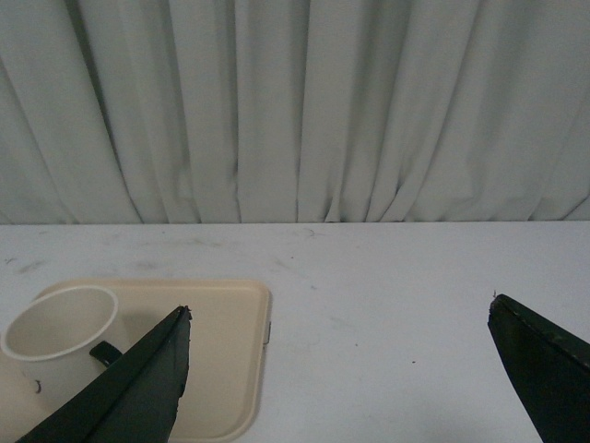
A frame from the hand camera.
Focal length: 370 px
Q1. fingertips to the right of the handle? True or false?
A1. True

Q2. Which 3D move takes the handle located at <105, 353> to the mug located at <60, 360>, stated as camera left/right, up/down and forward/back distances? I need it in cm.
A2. Left by 3.1 cm, then down by 0.3 cm, then back by 0.9 cm

